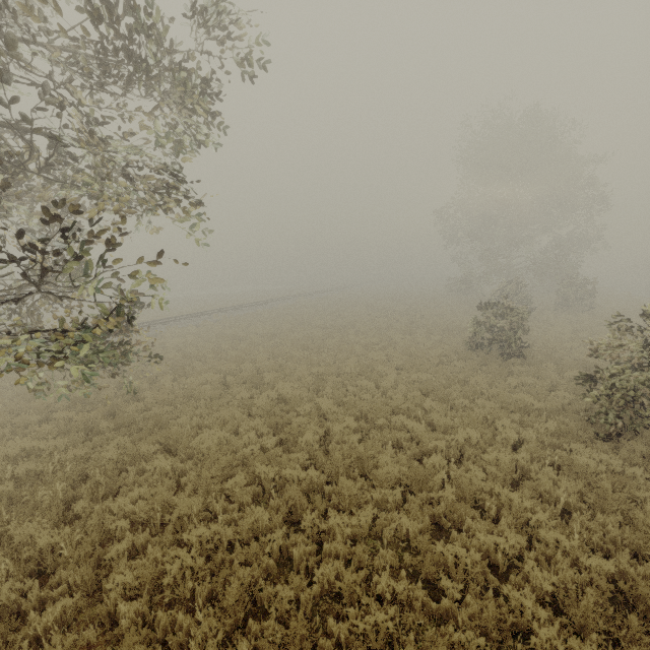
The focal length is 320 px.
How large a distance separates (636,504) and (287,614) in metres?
7.02

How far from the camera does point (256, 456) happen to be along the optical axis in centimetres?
841

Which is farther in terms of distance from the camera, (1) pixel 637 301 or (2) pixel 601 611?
(1) pixel 637 301

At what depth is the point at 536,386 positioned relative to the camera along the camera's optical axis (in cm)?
1178

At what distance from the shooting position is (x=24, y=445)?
895cm

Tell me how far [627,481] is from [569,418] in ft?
9.90

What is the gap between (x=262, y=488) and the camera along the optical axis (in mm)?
7609

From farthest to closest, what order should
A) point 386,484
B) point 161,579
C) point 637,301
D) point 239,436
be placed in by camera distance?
1. point 637,301
2. point 239,436
3. point 386,484
4. point 161,579

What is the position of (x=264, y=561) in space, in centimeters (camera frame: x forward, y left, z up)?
(542, 101, -394)

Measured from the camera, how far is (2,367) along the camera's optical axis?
56.2 feet

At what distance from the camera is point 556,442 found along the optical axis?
852 centimetres

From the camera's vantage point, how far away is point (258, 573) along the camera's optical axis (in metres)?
5.26

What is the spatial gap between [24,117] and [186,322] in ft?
79.6

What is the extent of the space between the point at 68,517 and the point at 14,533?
773 millimetres

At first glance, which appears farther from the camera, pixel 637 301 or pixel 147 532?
pixel 637 301

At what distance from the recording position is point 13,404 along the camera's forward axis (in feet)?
39.2

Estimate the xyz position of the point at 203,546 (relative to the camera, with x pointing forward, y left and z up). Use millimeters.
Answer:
(5797, 2165, -3958)

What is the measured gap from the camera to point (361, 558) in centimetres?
550

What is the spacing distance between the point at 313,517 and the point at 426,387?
6833mm

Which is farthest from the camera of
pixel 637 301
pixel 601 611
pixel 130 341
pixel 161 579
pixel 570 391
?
pixel 637 301

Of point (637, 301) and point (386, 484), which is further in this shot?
point (637, 301)
